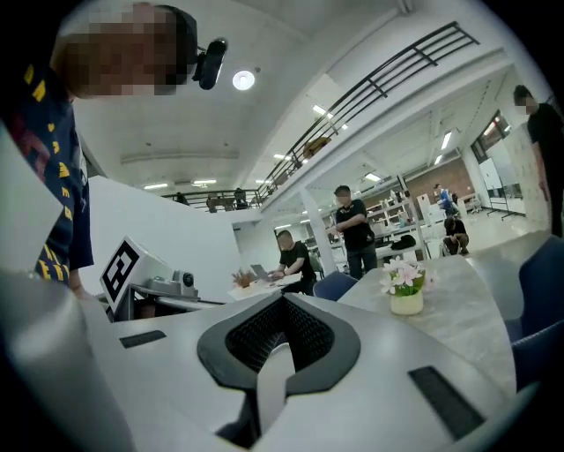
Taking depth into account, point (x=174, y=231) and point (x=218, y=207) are 302 centimetres apart.
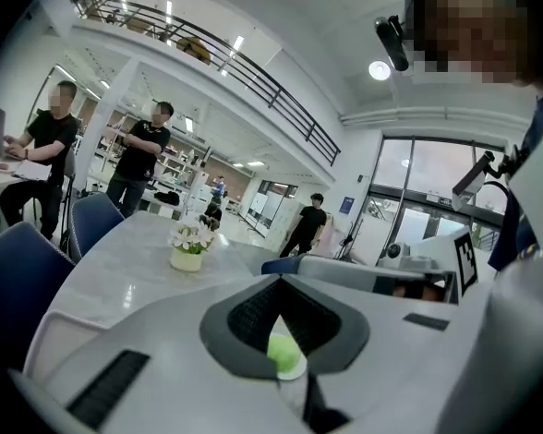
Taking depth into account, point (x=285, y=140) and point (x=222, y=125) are 202 centimetres apart.
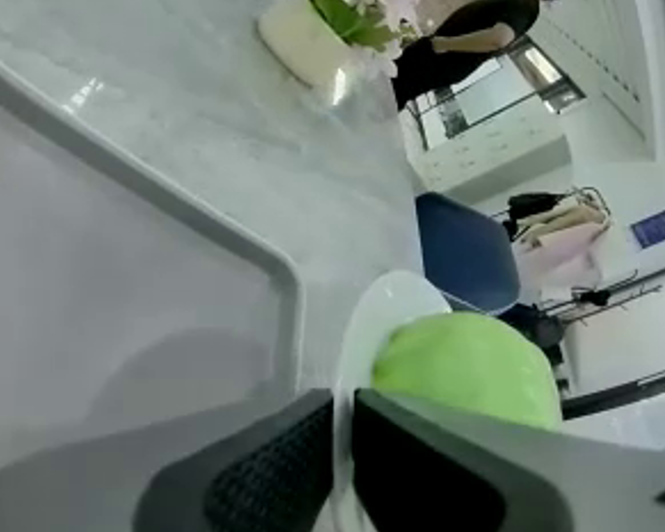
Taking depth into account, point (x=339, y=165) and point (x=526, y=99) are 472 centimetres apart.
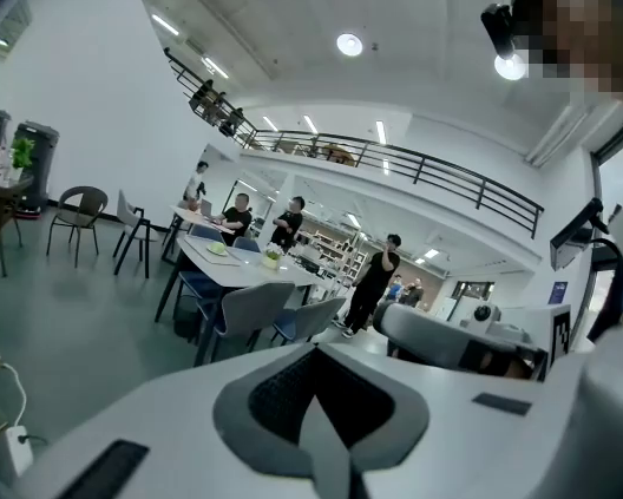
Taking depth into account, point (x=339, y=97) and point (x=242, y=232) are 446 centimetres apart.
